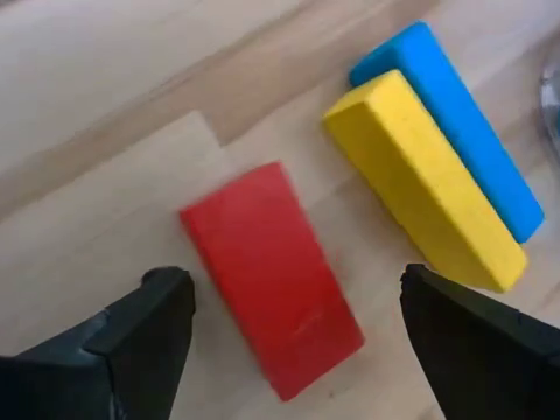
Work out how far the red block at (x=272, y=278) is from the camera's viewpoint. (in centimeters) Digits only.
9.6
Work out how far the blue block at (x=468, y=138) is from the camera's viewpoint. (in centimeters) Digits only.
10.7
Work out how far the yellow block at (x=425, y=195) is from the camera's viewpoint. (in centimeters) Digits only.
10.6
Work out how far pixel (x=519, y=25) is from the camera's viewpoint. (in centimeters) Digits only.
14.3
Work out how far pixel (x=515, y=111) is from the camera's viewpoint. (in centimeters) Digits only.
14.3
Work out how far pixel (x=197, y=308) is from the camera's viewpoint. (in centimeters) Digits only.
10.3
